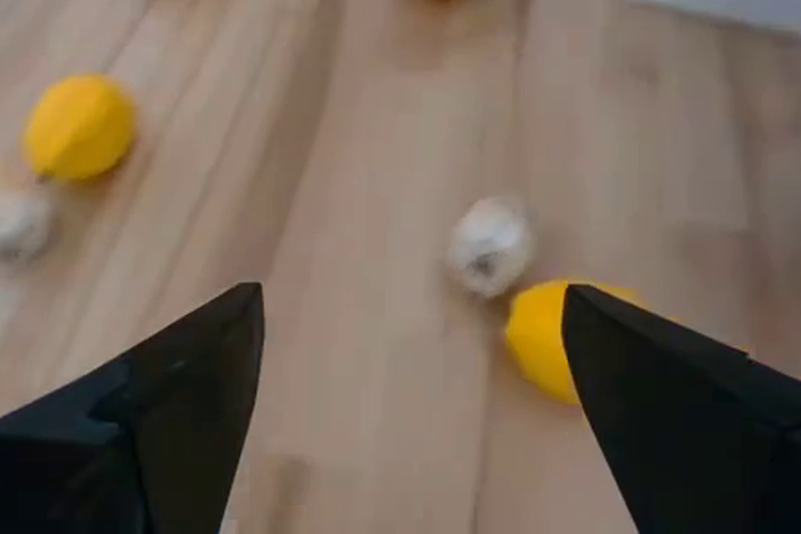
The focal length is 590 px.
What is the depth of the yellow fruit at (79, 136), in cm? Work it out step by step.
Actual span ≈ 5.4 cm
Opposite edges: (79, 76), (79, 178)
Apparent span = 178 - 76 = 102 px
Distance = focal length × actual span / apparent span = 590 × 5.4 / 102 = 31.2 cm
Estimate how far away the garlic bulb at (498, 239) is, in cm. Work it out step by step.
Actual span ≈ 4.3 cm
Opposite edges: (458, 280), (524, 214)
Apparent span = √((524 - 458)² + (280 - 214)²) = 93 px
Distance = focal length × actual span / apparent span = 590 × 4.3 / 93 = 27.3 cm
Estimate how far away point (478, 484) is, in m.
0.244
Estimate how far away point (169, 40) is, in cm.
39.1
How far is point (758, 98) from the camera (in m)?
0.364
